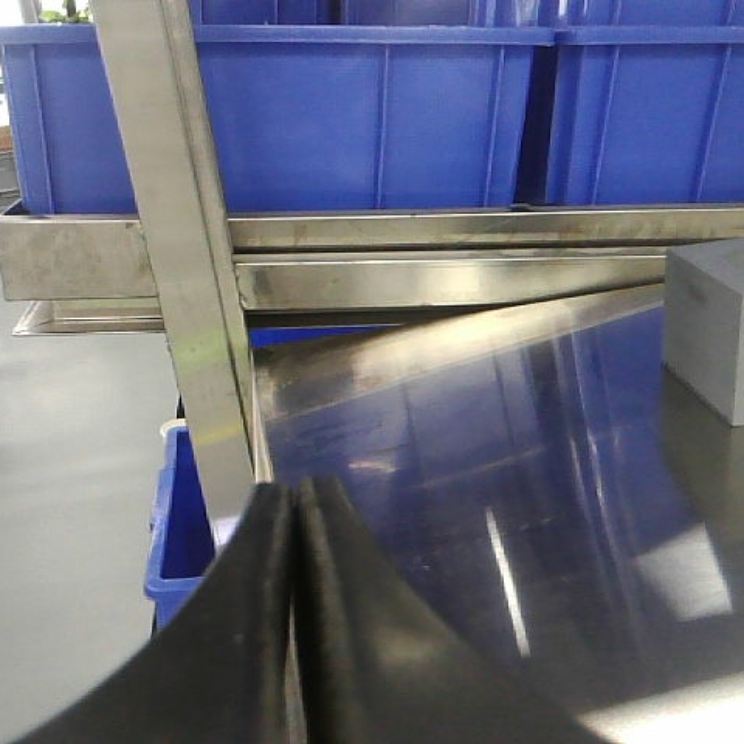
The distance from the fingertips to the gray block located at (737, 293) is 0.378 m.
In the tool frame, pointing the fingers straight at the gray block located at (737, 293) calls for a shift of 0.241 m to the right and 0.056 m down.
